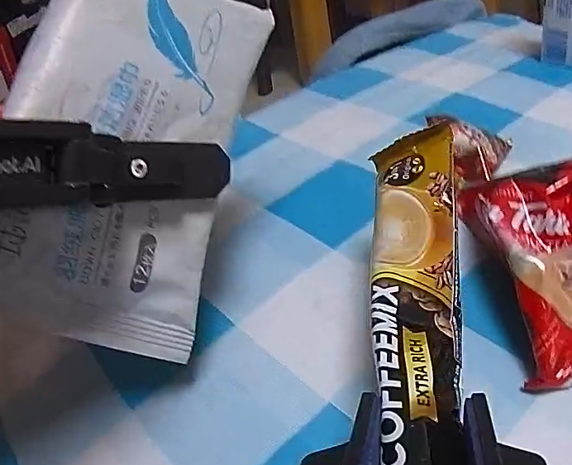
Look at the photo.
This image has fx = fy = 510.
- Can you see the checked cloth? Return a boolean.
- True
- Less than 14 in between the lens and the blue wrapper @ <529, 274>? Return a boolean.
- No blue wrapper in view
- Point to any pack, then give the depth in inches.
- <135, 65>, 6.1 in
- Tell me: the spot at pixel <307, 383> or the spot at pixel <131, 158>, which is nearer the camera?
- The spot at pixel <131, 158>
